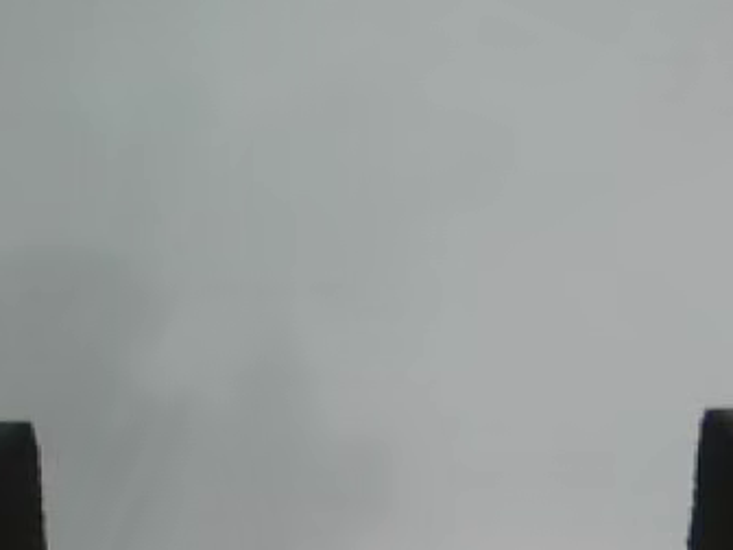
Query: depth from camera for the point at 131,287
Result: About 445 mm.
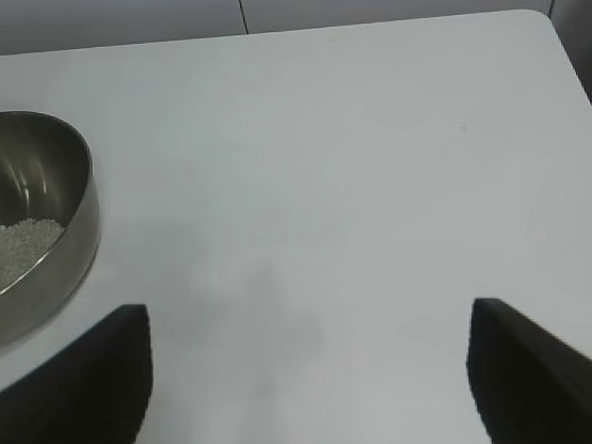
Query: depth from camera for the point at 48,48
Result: About 743 mm.
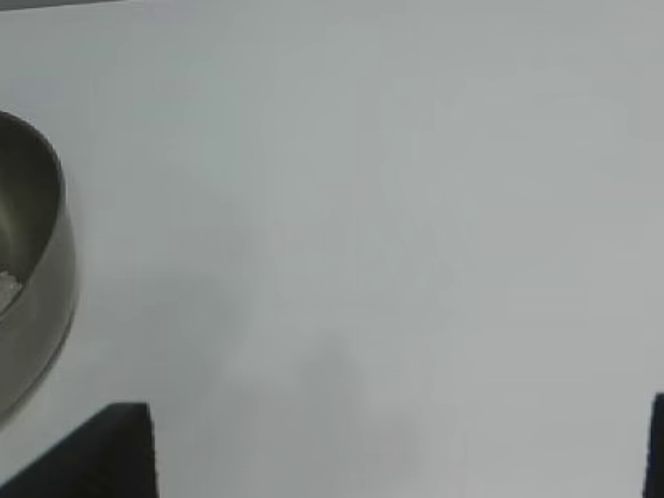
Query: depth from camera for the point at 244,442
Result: About 387 mm.
